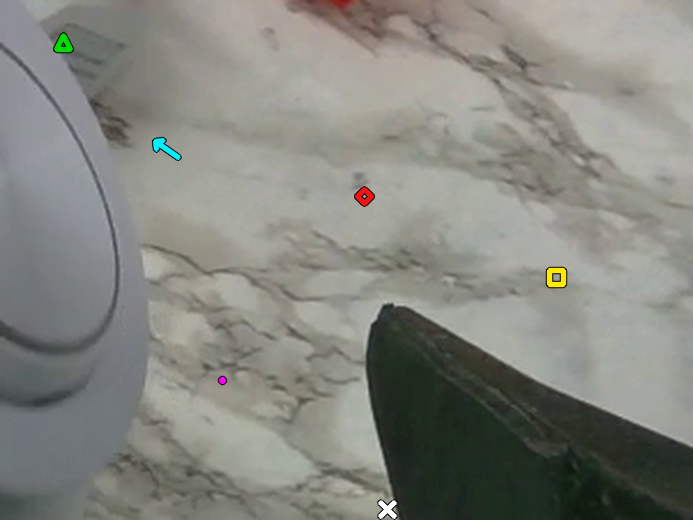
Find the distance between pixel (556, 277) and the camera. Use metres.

Approx. 0.455m.

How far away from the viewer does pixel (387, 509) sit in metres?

Approx. 0.424m.

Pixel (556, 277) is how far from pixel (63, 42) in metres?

Approx. 0.230m.

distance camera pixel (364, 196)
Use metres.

Approx. 0.454m.

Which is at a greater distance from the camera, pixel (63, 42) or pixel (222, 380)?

Pixel (222, 380).

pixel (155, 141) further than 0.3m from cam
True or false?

True.

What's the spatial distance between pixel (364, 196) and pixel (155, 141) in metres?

Approx. 0.097m.

